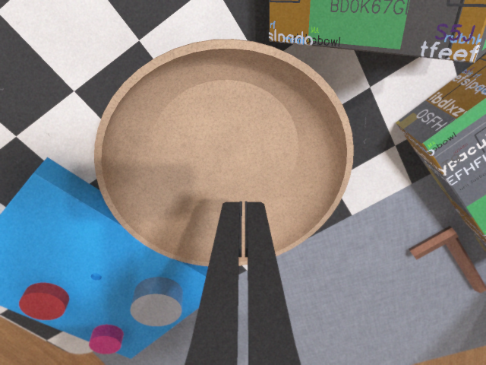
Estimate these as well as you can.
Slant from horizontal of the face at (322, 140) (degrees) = 43
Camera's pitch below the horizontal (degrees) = 57
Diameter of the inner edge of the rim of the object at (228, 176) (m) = 0.119
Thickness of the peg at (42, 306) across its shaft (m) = 0.026
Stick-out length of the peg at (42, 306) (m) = 0.008
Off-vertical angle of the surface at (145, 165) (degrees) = 59
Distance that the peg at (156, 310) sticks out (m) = 0.013
